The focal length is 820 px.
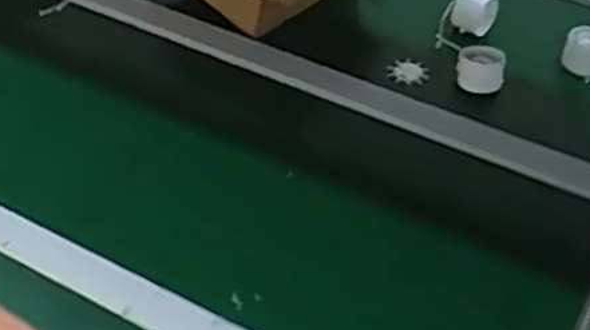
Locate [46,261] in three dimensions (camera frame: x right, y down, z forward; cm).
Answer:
(-21.8, 8.5, 73.0)

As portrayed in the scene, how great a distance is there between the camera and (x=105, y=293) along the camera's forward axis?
708 millimetres

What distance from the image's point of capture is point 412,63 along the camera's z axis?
3.005ft

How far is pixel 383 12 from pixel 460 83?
0.179m

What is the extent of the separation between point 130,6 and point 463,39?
1.324ft

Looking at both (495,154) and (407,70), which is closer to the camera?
(495,154)

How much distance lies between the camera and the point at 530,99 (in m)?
0.896

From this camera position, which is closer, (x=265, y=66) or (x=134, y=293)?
(x=134, y=293)

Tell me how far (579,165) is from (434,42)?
0.240 metres

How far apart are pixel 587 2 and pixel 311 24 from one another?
1.146 ft

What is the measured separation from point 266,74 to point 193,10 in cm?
14.1

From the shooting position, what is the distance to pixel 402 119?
2.804ft

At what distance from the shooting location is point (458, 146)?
827 millimetres

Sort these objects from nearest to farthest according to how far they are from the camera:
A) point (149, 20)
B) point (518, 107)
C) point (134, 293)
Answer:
1. point (134, 293)
2. point (518, 107)
3. point (149, 20)

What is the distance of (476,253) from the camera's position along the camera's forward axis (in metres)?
0.730

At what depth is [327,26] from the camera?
3.458 feet

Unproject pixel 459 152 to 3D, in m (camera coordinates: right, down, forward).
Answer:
(0.170, -0.012, 0.835)

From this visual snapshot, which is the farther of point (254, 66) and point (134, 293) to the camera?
point (254, 66)

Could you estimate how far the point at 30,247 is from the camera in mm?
743

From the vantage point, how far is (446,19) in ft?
3.092

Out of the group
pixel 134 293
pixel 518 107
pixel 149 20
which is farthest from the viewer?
pixel 149 20

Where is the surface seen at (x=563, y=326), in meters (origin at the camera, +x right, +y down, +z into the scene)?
(0.226, 0.136, 0.677)
